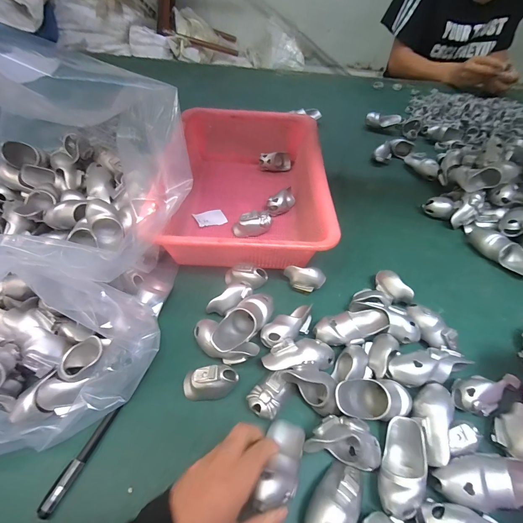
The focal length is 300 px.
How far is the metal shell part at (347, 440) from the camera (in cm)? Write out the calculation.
Edge pixels: (306, 440), (380, 464)
Physical span ≈ 7.3 cm
Apparent span = √((380 - 306)² + (464 - 440)²) = 78 px
Distance from the camera = focal length × physical span / apparent span = 300 × 7.3 / 78 = 28.1 cm
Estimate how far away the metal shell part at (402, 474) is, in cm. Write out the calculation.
Edge pixels: (408, 417), (398, 519)
Physical span ≈ 9.6 cm
Apparent span = √((408 - 398)² + (519 - 417)²) = 102 px
Distance from the camera = focal length × physical span / apparent span = 300 × 9.6 / 102 = 28.2 cm
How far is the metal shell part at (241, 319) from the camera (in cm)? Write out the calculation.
Edge pixels: (215, 348), (270, 296)
Physical span ≈ 9.2 cm
Apparent span = √((270 - 215)² + (348 - 296)²) = 76 px
Distance from the camera = focal length × physical span / apparent span = 300 × 9.2 / 76 = 36.3 cm
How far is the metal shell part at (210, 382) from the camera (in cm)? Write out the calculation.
Edge pixels: (182, 387), (238, 378)
Physical span ≈ 6.2 cm
Apparent span = √((238 - 182)² + (387 - 378)²) = 57 px
Distance from the camera = focal length × physical span / apparent span = 300 × 6.2 / 57 = 32.6 cm
